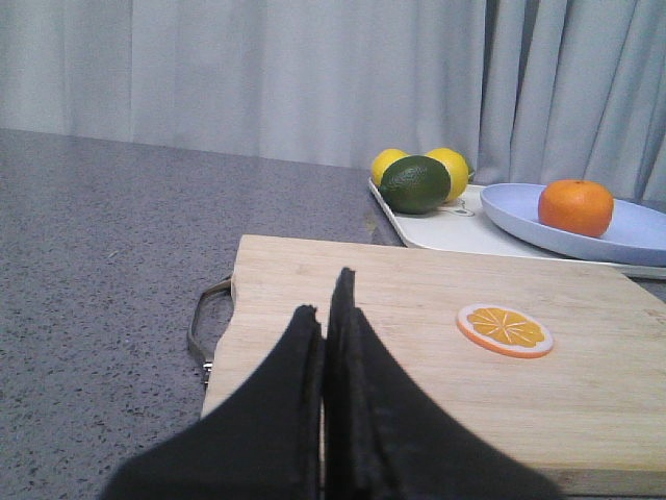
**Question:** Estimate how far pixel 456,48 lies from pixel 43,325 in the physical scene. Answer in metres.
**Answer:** around 0.634 metres

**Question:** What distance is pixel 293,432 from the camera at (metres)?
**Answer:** around 0.064 metres

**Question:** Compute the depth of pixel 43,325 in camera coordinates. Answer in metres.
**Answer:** around 0.287 metres

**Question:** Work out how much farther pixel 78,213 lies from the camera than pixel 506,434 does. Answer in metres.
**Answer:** around 0.229 metres

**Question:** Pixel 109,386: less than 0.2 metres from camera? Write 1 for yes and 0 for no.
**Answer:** 0

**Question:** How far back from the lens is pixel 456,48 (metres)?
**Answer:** around 0.728 metres

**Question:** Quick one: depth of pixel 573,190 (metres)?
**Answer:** around 0.529 metres

